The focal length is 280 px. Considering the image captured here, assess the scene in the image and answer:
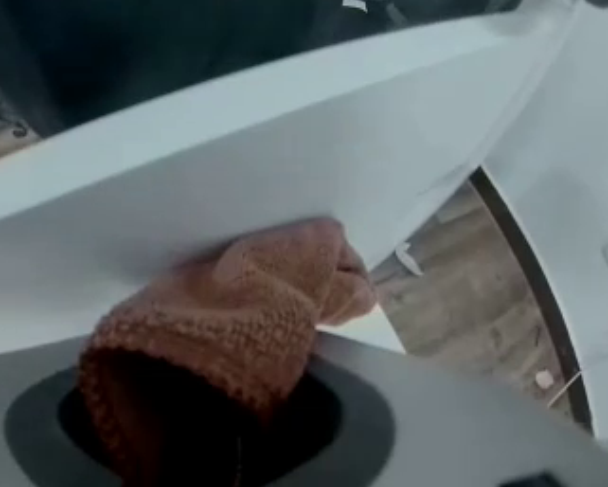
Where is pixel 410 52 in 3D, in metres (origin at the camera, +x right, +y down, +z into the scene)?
(0.029, -0.044, 0.061)

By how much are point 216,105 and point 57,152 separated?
0.102 feet

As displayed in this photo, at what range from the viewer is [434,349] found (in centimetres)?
90.3

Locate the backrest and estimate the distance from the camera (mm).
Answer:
(173, 182), 47 mm

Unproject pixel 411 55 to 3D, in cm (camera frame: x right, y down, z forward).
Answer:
(2.9, -4.3, 6.1)

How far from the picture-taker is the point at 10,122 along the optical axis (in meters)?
0.782

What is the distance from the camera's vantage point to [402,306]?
0.914 m

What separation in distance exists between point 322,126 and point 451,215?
1.109m

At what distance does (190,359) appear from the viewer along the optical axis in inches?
2.10

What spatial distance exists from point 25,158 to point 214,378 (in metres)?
0.056

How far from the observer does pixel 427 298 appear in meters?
0.937

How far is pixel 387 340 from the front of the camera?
459mm

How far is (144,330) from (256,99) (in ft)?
0.168

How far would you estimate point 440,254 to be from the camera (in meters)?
0.983

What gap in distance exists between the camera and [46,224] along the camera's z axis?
3.8 cm

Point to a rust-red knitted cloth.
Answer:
(241,304)
